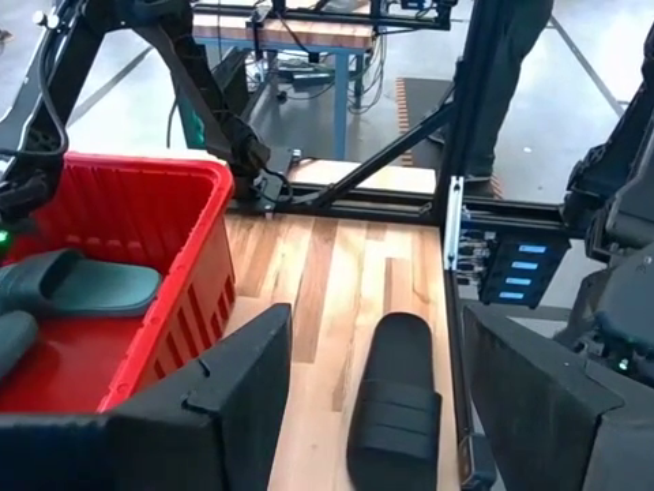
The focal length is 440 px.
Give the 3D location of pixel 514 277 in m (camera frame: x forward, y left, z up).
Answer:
(0.839, -0.363, -0.062)

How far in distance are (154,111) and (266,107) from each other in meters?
0.832

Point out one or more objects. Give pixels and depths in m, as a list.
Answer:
- black slide [397, 389]: 0.492 m

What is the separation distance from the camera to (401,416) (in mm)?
474

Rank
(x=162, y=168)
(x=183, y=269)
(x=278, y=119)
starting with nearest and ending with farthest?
(x=183, y=269), (x=162, y=168), (x=278, y=119)

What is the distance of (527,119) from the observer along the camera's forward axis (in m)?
3.069

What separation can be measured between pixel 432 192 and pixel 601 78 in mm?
3703

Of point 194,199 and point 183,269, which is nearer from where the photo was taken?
point 183,269

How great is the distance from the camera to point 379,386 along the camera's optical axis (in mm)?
500

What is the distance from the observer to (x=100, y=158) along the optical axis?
57.2 cm

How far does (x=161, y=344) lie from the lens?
0.388 meters

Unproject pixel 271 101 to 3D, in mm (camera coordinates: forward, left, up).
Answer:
(2915, 359, 942)

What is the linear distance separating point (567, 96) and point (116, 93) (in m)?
3.437

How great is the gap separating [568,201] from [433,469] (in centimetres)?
54.0

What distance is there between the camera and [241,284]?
69.3 centimetres

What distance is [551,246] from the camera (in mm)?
784

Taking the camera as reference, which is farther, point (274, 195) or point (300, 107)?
point (300, 107)

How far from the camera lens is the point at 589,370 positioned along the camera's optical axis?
0.070 meters
